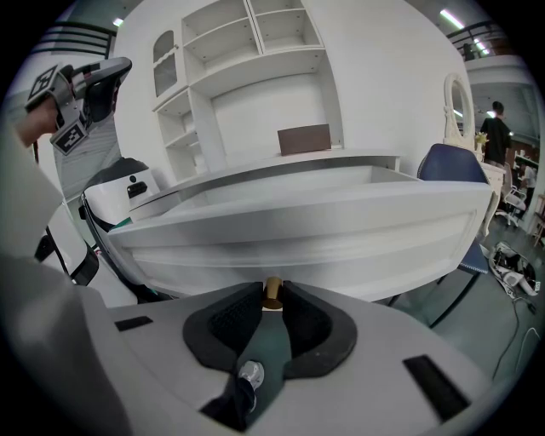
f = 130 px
The spot at 163,141 and the small brass knob at 273,289 are 927 mm apart.
Going straight from the spot at 348,147 to the spot at 214,110 covers 829 mm.
Seen from the camera, the spot at 163,141 lies at a depth of 543 mm.
